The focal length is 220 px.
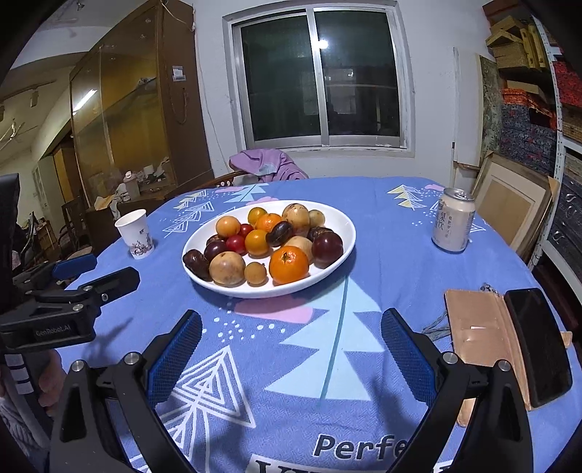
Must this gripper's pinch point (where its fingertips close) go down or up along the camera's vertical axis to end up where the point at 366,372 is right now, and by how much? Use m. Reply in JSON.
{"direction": "down", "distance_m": 0.073}

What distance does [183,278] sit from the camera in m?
0.312

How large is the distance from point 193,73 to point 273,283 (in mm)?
1578

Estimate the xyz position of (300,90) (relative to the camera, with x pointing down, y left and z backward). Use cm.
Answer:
(-106.5, -5.4, -123.5)

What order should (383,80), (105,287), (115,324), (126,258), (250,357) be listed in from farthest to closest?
(383,80) > (126,258) > (115,324) > (250,357) > (105,287)

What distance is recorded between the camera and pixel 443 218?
0.280 meters

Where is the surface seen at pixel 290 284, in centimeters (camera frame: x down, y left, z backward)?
(3.7, 0.2, -22.6)

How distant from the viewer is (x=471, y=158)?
3.410ft

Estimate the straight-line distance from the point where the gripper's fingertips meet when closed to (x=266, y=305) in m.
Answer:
0.132

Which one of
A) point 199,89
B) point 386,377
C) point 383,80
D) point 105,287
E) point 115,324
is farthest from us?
point 199,89

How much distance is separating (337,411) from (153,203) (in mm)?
1281

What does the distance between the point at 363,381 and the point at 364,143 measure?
1.481 meters

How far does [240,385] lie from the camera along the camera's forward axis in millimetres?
169

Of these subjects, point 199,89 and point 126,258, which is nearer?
point 126,258

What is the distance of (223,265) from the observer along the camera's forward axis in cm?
25.7

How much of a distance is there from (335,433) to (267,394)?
0.221 ft

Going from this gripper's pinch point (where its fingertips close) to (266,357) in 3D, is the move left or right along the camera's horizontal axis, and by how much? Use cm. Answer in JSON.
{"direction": "left", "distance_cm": 2.6}

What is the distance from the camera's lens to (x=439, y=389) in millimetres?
51

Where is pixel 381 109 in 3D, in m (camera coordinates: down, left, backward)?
(-0.918, -0.584, -1.190)

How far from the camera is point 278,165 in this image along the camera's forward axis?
3.658ft

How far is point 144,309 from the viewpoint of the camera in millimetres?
256

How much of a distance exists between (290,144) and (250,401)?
5.112 feet

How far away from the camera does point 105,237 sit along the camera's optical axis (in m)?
1.264

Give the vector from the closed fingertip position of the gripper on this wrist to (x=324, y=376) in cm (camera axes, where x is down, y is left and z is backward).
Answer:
(7.6, -2.7, -4.3)

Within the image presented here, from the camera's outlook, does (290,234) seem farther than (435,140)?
No

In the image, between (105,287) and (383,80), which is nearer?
(105,287)
